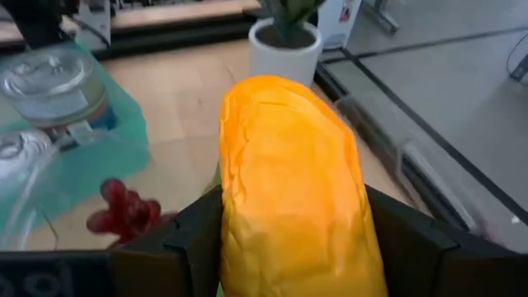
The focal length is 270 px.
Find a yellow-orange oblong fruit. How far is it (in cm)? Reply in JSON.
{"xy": [294, 190], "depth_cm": 7.8}
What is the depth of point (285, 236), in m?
0.07
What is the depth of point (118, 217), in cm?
18.2
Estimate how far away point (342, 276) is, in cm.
6.9
